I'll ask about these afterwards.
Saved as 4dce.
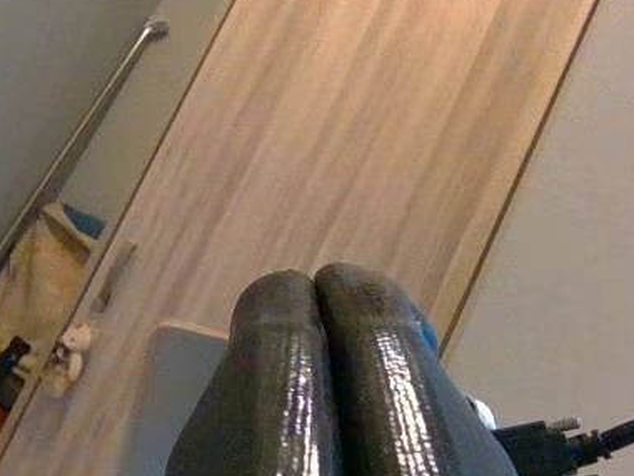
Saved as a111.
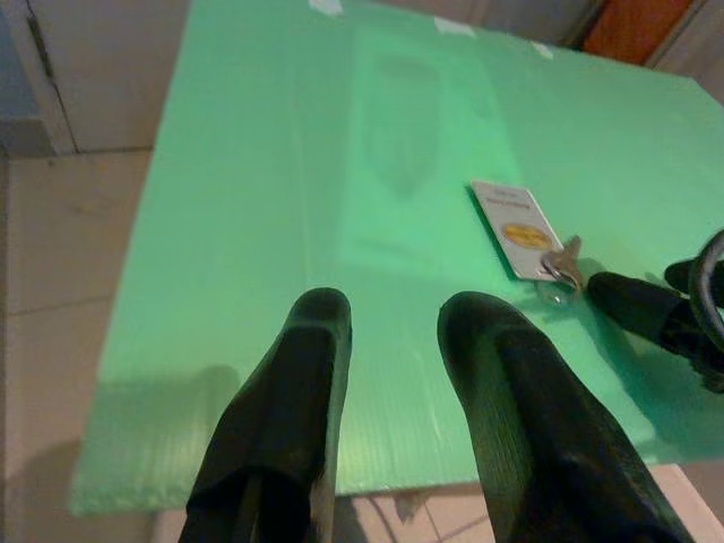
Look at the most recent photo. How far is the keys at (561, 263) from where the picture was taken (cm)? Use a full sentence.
The camera sees the keys at (561, 263) at a depth of 27.0 cm.
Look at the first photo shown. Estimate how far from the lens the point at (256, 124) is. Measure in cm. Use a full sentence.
The point at (256, 124) appears at a camera distance of 91.2 cm.
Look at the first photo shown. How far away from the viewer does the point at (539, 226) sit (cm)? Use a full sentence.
The picture puts the point at (539, 226) at a depth of 82.5 cm.
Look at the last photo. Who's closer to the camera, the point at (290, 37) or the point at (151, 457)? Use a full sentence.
Of the point at (290, 37) and the point at (151, 457), the camera is closer to the point at (151, 457).
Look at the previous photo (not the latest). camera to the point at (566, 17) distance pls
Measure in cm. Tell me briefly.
The depth of the point at (566, 17) is 88.4 cm.
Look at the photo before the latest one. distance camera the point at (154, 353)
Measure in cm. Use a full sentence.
Judging by eye, the point at (154, 353) is 14.1 cm from the camera.
